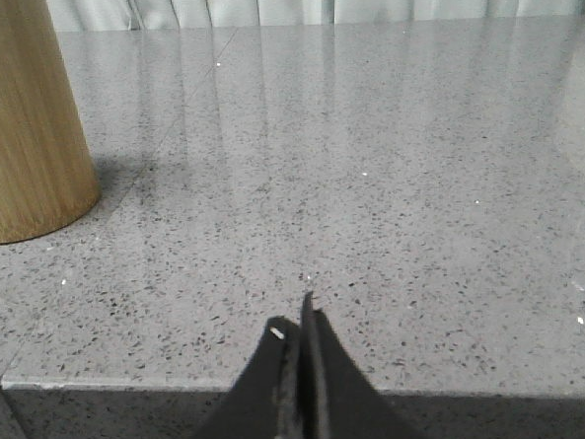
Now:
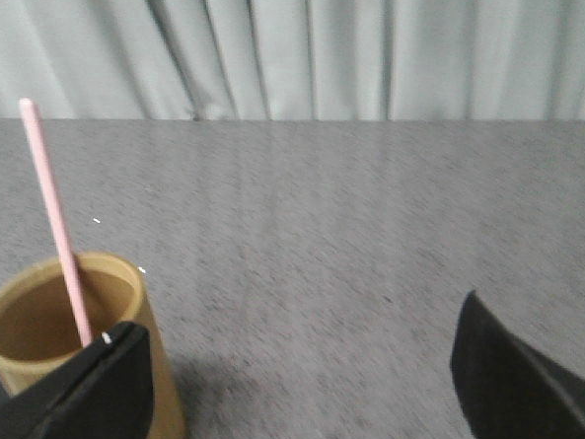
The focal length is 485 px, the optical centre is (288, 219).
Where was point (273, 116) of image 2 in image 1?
[215, 25]
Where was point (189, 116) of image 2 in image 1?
[127, 27]
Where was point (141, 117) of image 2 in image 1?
[77, 30]
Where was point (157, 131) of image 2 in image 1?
[93, 37]
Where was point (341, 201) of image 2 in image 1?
[281, 66]
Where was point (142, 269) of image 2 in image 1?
hidden
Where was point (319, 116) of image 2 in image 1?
[261, 22]
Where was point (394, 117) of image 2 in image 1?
[337, 21]
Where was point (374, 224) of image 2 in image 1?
[313, 76]
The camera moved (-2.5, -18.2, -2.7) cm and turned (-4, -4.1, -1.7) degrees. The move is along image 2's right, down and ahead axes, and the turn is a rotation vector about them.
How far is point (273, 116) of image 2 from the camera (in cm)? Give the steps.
In image 1: (215, 25)
Lens distortion: small
Without the rotation = (215, 25) rotated by (4, 4.1, 1.7) degrees = (255, -15)
Shift in y = -15 - 116 = -131 px
Pixels from centre = -15 - 219 = -234 px
Depth = (focal length · move down - pixels from centre · move ahead) / shift = (485 · (-18.2) - (-234) · (-2.7)) / (-131) = (-8827 - 631.8) / (-131) = -9458.8 / (-131) = 72.2 cm
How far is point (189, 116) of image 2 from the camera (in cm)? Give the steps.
In image 1: (127, 27)
Lens distortion: small
Without the rotation = (127, 27) rotated by (4, 4.1, 1.7) degrees = (167, -13)
Shift in y = -13 - 116 = -129 px
Pixels from centre = -13 - 219 = -232 px
Depth = (focal length · move down - pixels from centre · move ahead) / shift = (485 · (-18.2) - (-232) · (-2.7)) / (-129) = (-8827 - 626.4) / (-129) = -9453.4 / (-129) = 73.3 cm
